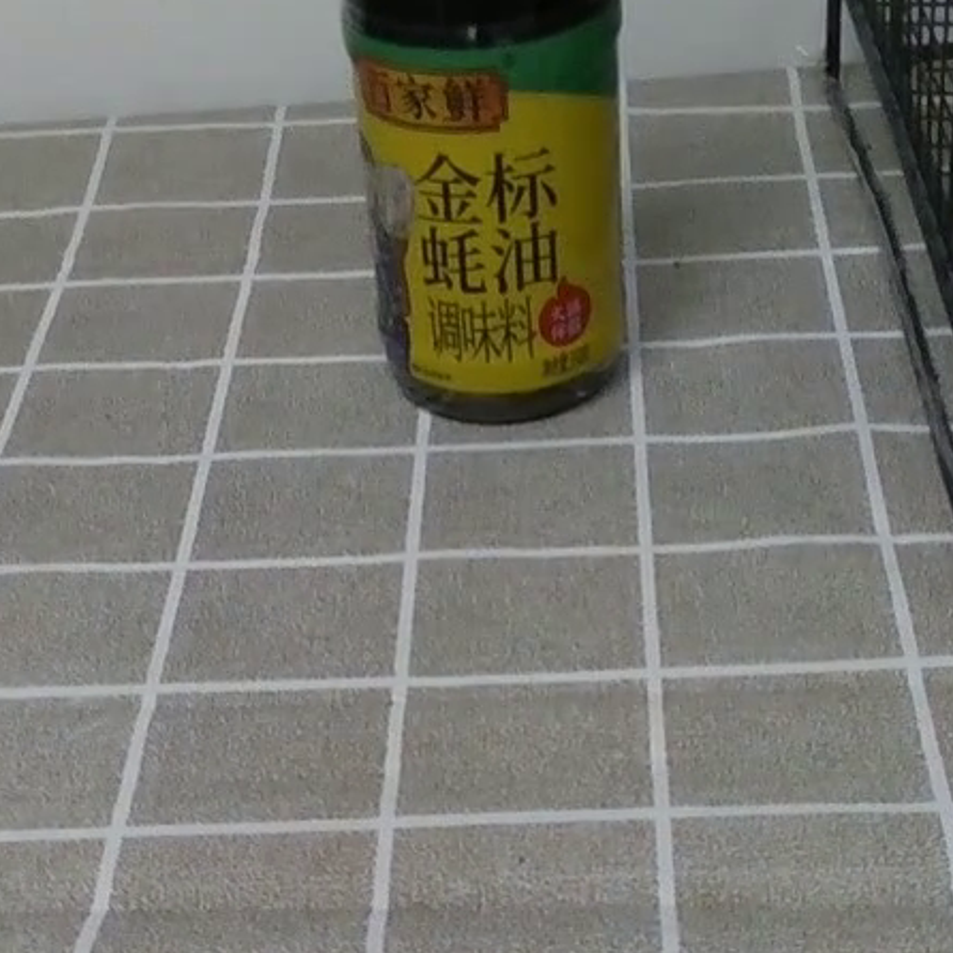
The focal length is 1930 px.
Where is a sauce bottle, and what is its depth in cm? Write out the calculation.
Pixel: (488, 233)
Opposite edges: (365, 189), (619, 183)
Apparent size = sqrt((619 - 365)^2 + (189 - 183)^2) = 254 px
Real size: about 5.4 cm
Depth = focal length * real size / apparent size = 1930 * 5.4 / 254 = 41.0 cm
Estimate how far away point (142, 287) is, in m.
0.489
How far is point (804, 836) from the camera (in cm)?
33.6
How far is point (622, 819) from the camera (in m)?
0.341
